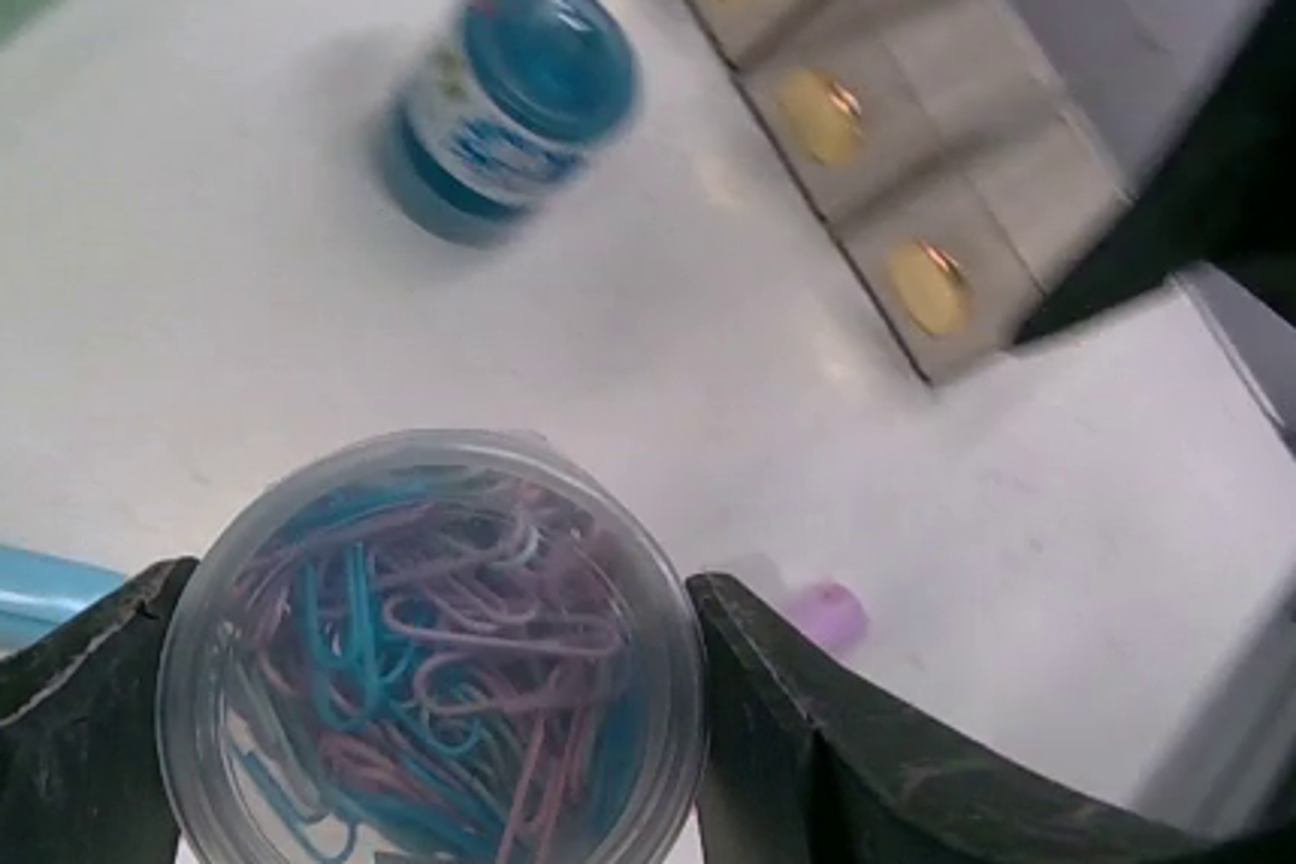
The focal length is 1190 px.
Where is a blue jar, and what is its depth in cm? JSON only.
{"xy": [527, 83], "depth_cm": 35.2}
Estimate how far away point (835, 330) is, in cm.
49.2
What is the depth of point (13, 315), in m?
0.321
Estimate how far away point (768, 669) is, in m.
0.107
